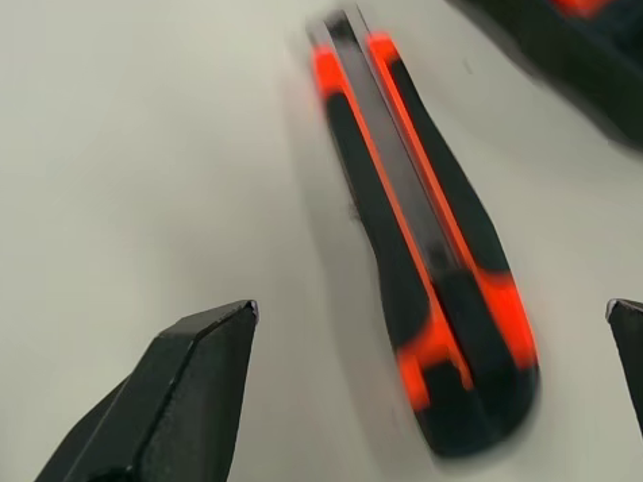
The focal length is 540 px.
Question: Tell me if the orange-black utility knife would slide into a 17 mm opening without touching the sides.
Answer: no

